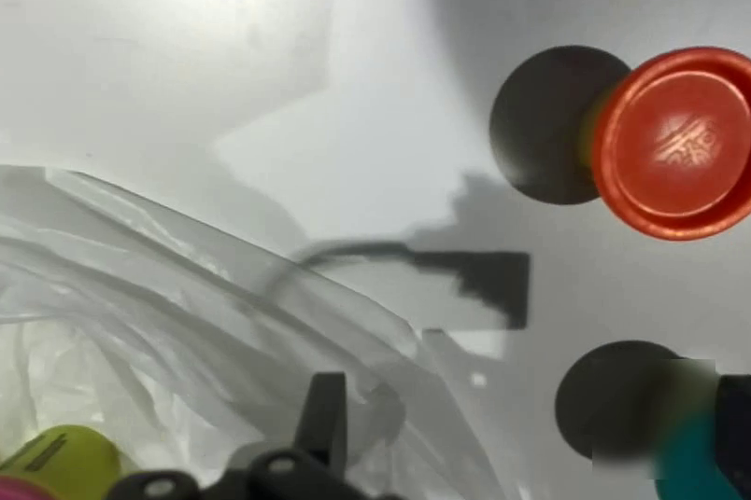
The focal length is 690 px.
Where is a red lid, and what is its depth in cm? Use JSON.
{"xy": [687, 151], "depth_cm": 18.8}
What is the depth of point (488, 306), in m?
0.255
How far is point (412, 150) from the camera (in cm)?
23.7
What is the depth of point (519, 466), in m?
0.275
